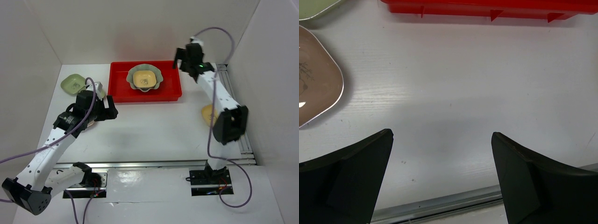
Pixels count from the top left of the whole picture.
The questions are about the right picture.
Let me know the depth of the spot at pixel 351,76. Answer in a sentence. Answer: The spot at pixel 351,76 is at a depth of 12.5 inches.
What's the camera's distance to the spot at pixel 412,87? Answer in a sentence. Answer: The photo places the spot at pixel 412,87 at a depth of 13.6 inches.
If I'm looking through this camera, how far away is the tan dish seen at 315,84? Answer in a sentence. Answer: The distance from the camera to the tan dish seen at 315,84 comes out to 11.9 inches.
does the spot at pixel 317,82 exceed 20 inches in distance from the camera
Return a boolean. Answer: false
